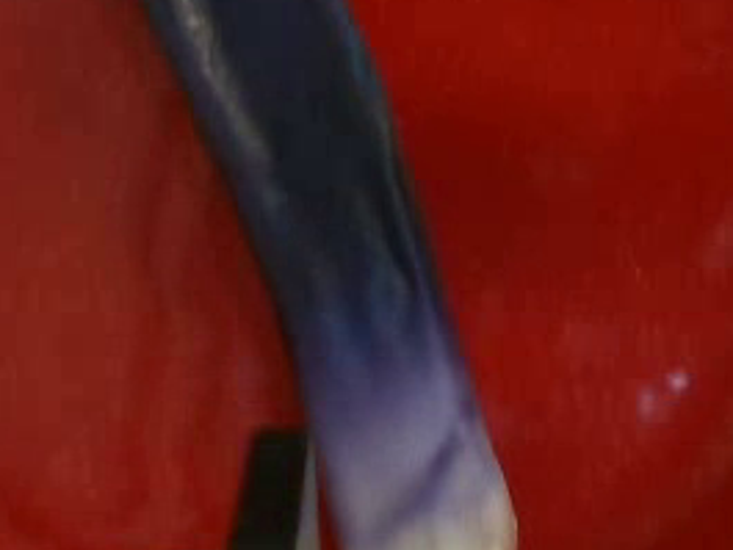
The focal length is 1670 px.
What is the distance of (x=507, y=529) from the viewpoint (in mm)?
276

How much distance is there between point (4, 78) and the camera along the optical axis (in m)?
0.33

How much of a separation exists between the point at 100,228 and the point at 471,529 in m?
0.10

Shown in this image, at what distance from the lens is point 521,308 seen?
1.018ft

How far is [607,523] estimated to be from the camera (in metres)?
0.30

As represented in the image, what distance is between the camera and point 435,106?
0.32m

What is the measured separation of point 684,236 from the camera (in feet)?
1.02

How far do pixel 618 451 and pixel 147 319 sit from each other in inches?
3.58

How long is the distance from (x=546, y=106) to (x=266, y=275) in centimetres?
6.9

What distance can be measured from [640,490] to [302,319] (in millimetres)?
68

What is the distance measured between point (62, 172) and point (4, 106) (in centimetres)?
1.9

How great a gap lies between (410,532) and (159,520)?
0.06 m

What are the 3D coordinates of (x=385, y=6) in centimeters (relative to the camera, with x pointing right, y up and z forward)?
(0.4, 5.3, 32.7)

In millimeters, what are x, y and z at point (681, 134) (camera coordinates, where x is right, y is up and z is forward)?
(59, 27, 314)

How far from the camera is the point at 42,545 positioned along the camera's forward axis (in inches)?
12.03

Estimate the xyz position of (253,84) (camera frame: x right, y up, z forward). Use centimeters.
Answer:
(-2.0, 3.3, 28.6)

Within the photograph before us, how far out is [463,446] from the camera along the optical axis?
27.5cm

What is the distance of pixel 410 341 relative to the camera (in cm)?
27.8
